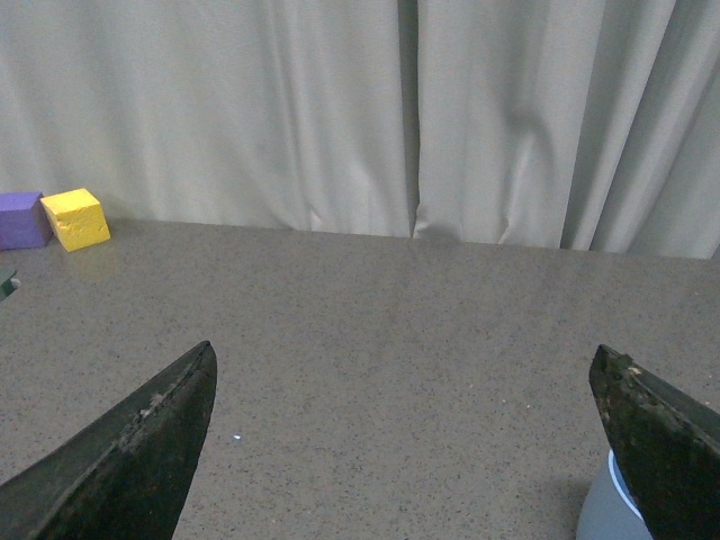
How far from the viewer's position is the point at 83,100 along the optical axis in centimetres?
58.7

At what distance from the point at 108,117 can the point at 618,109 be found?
0.673 metres

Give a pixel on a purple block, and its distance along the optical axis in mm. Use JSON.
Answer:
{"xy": [23, 217], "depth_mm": 591}

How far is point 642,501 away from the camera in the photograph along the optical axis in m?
0.084

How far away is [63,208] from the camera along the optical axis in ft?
1.939

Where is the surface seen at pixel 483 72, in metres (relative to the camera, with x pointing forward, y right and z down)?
(0.559, 0.155, -0.255)

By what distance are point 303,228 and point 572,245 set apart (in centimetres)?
42.0

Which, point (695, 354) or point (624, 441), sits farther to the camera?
point (695, 354)

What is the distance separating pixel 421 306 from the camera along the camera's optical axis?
0.553 metres

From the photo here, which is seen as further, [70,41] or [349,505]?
[70,41]

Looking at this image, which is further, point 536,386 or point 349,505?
point 536,386

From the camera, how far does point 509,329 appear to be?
1.725 ft

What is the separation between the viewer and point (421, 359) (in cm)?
47.5

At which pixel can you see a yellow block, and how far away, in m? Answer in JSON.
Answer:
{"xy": [75, 217], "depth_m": 0.600}

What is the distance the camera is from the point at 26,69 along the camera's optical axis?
559mm

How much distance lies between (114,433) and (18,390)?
45.7 centimetres

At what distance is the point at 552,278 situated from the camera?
0.628 meters

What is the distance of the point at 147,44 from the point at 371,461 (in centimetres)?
54.1

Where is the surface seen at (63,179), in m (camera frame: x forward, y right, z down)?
(0.655, -0.436, -0.143)
